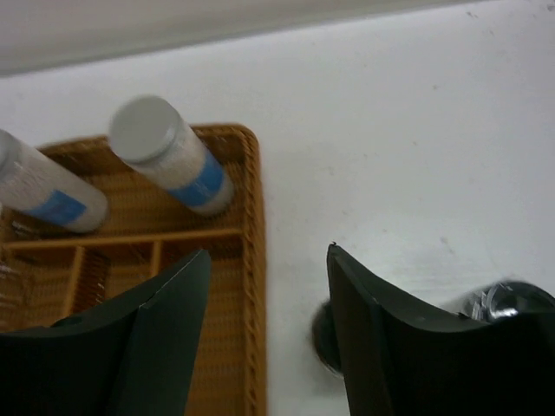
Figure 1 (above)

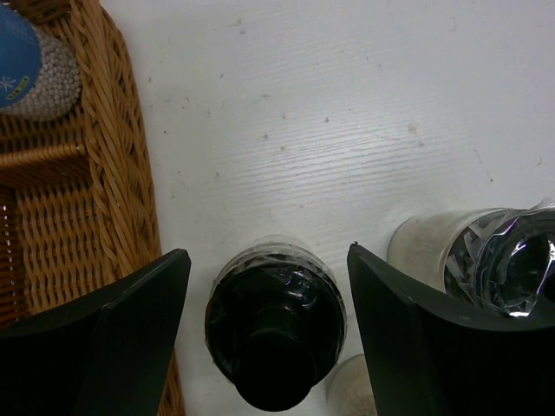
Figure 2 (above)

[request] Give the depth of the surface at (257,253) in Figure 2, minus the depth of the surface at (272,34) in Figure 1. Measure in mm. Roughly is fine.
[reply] -357 millimetres
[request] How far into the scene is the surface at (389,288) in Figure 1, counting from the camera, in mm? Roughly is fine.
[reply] 94 millimetres
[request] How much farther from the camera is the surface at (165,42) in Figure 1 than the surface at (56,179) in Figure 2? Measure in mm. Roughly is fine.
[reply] 305 millimetres
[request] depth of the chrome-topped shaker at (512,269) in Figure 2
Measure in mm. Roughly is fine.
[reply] 131 millimetres
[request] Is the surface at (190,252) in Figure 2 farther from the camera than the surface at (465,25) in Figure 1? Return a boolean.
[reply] False
